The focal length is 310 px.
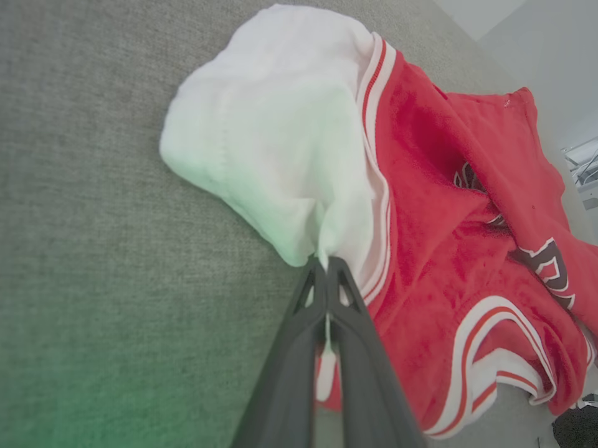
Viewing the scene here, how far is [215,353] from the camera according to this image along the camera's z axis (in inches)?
4.17

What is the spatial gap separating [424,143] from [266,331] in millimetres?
135

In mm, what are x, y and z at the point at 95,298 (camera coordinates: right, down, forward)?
(-59, 22, 94)

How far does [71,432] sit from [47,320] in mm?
31

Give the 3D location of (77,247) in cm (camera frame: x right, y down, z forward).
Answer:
(-6.4, 0.7, 9.4)

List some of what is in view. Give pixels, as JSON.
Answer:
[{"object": "white sleeve", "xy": [271, 136]}]

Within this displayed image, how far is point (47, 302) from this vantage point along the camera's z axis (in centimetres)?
8.8

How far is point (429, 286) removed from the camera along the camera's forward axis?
15.5cm

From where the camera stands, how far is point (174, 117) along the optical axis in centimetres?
10.7

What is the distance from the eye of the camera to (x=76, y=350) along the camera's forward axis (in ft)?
0.294

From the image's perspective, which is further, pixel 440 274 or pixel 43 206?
pixel 440 274

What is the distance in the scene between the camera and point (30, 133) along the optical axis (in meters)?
0.095

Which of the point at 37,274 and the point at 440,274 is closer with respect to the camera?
the point at 37,274

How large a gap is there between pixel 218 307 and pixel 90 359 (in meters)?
0.037

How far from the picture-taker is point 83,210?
9.7cm

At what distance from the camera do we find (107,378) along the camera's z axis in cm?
9.2

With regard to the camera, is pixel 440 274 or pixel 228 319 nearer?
pixel 228 319

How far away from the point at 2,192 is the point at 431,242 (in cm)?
16.3
